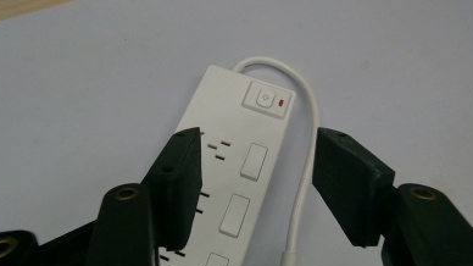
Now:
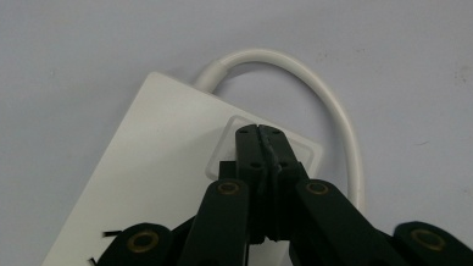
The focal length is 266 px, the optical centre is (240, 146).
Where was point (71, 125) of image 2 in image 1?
[163, 97]
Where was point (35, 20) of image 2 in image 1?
[140, 50]
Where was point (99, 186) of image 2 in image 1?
[191, 112]
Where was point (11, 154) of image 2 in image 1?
[132, 113]
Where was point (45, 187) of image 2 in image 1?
[152, 127]
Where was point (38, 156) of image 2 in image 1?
[147, 113]
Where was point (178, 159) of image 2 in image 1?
[228, 99]
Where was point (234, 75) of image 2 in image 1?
[248, 70]
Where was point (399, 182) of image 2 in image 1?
[339, 115]
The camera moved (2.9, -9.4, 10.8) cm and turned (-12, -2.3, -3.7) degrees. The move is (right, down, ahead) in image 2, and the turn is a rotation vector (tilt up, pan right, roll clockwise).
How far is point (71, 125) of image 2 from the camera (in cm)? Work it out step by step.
Match in image 1: (163, 97)
Lens distortion: small
With the camera's turn undone = (163, 97) rotated by (12, 2.3, 3.7) degrees = (175, 32)
Disparity in x = 175 − 71 = 104 px
Pixels from centre = 175 − 240 = -65 px
Depth = (focal length × move right − pixels from centre × move ahead) / disparity = (266 × 2.9 − (-65) × 10.8) / 104 = (771.4 − (-702)) / 104 = 1473.4 / 104 = 14.2 cm
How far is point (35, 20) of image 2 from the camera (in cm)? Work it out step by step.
Match in image 1: (140, 50)
Lens distortion: small
With the camera's turn undone = (140, 50) rotated by (12, 2.3, 3.7) degrees = (151, -24)
Disparity in x = 151 − 35 = 116 px
Pixels from centre = 151 − 240 = -89 px
Depth = (focal length × move right − pixels from centre × move ahead) / disparity = (266 × 2.9 − (-89) × 10.8) / 116 = (771.4 − (-961.2)) / 116 = 1732.6 / 116 = 14.9 cm
